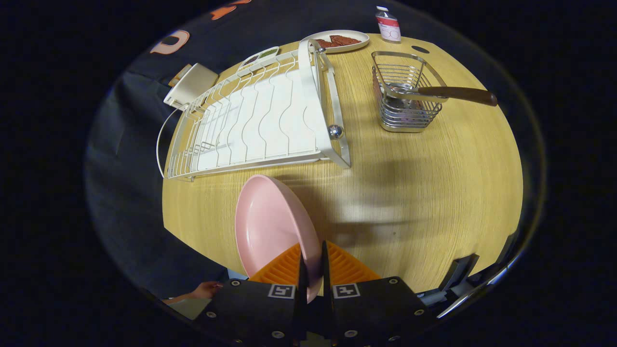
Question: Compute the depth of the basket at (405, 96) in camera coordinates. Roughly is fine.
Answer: Roughly 9 centimeters.

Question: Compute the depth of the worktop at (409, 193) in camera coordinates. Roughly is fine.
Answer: Roughly 16 centimeters.

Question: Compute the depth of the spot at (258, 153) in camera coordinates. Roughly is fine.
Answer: Roughly 25 centimeters.

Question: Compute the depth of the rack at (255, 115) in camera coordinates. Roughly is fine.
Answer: Roughly 27 centimeters.

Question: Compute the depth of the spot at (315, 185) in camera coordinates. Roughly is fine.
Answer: Roughly 21 centimeters.

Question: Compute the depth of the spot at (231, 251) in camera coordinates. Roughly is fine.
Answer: Roughly 24 centimeters.

